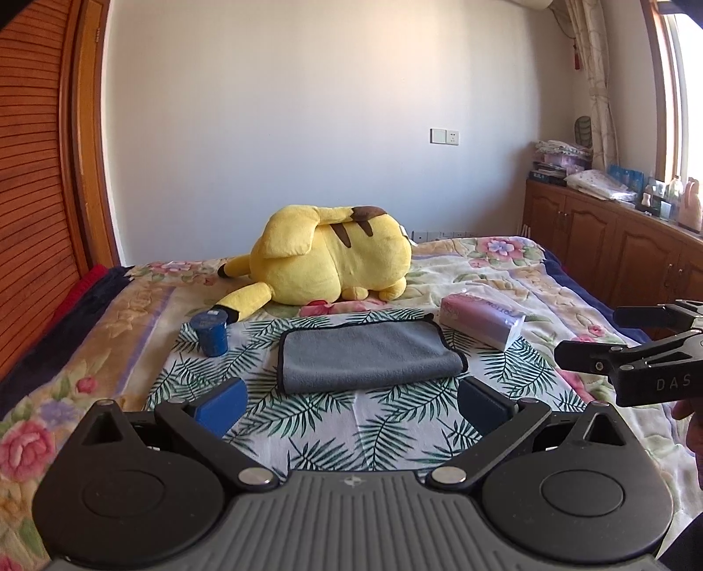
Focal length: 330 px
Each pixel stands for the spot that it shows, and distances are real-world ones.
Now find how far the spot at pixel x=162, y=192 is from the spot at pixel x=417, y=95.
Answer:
1.490 metres
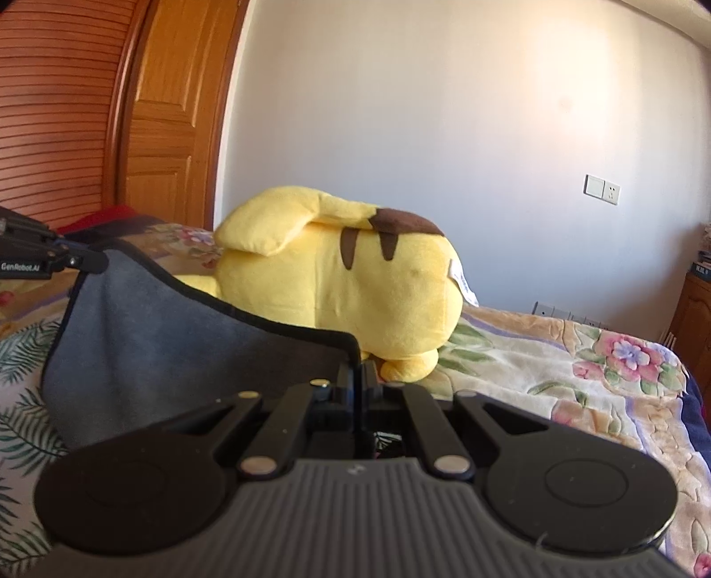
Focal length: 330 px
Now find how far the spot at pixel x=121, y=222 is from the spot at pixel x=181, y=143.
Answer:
0.917 metres
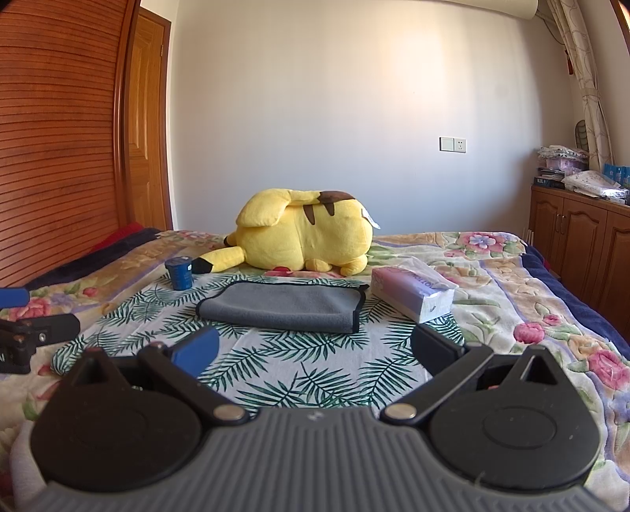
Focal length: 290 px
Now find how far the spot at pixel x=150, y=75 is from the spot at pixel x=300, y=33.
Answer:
1.070 metres
